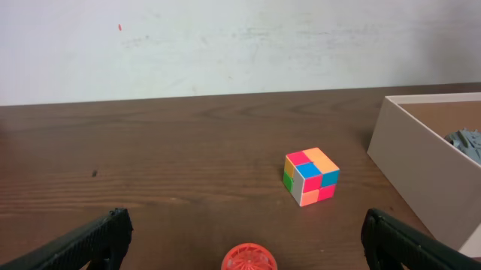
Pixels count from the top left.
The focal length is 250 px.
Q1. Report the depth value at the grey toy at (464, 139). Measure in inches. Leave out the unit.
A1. 12.1

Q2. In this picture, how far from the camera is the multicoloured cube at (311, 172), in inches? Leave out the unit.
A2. 11.5

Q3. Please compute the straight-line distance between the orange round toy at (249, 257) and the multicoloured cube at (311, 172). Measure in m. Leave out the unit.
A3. 0.121

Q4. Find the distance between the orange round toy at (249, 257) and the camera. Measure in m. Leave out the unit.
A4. 0.229

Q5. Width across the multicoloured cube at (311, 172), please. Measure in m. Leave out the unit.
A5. 0.073

